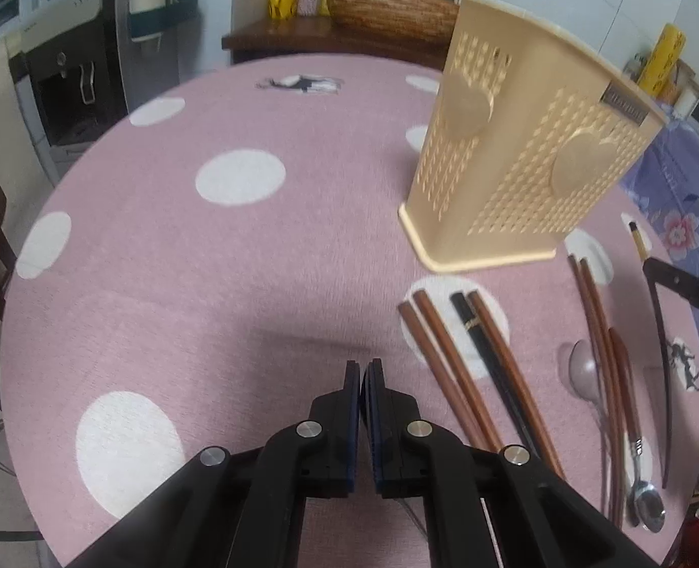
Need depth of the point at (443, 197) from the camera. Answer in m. 0.161 m
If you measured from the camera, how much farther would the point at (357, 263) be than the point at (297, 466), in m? 0.123 m
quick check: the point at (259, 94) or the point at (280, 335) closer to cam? The point at (280, 335)
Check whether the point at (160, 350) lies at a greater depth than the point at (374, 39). No
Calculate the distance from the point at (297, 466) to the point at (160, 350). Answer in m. 0.116 m
